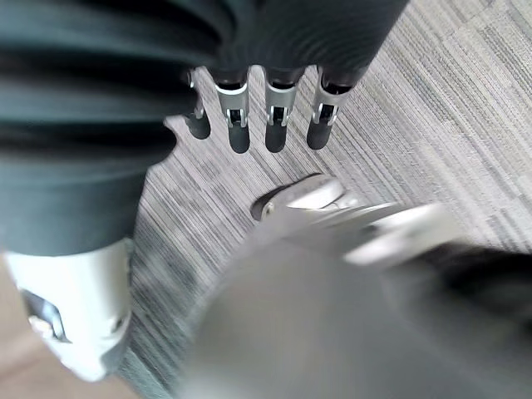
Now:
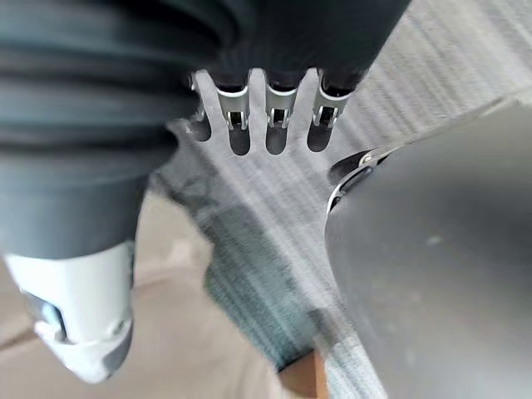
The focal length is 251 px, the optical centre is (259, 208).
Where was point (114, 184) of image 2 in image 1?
on the gripper
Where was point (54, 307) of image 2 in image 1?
on the gripper
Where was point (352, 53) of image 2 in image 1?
on the gripper
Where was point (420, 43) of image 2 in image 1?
[302, 99]
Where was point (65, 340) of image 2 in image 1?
on the gripper
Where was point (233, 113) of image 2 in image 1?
on the gripper
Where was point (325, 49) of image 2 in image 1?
on the gripper
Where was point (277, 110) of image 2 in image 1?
on the gripper
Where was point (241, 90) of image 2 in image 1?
on the gripper
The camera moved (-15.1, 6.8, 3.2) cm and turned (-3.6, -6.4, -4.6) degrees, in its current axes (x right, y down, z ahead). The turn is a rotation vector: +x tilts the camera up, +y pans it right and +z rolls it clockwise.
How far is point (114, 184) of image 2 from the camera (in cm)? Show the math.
Same point in image 1: it moves with the camera, so can't triangulate
Depth ≈ 5.4 cm
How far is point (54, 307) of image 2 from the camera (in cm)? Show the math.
Same point in image 1: it moves with the camera, so can't triangulate
Depth ≈ 6.1 cm
